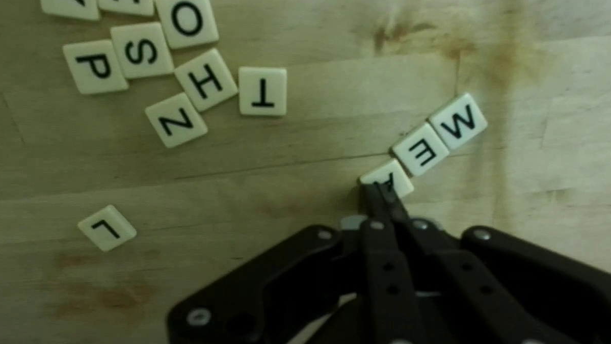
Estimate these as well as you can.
Prompt: What's the camera's distance to point (x=469, y=79), in cm?
Response: 15.4 centimetres.

Prompt: Find a partly hidden letter tile. Give the pixel, then the depth in cm. Answer "none" if you can't see it.
Response: (x=391, y=177), 16.9 centimetres

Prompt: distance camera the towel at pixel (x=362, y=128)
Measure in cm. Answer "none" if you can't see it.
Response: none

